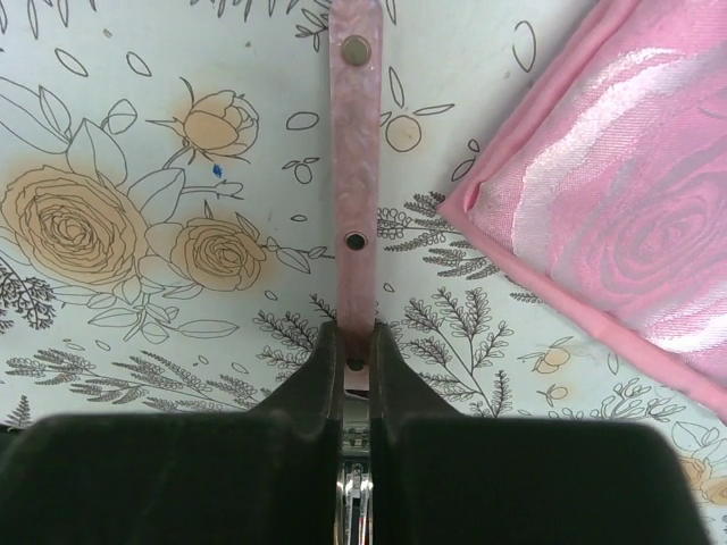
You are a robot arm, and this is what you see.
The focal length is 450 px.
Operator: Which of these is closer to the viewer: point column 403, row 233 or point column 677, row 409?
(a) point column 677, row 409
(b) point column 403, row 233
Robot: (b)
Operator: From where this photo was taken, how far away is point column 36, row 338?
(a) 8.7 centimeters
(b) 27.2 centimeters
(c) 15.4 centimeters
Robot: (c)
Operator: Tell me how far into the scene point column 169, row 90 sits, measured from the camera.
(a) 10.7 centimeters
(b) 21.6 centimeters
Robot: (a)
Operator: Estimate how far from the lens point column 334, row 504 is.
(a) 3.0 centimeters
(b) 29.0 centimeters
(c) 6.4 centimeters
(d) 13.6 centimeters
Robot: (c)
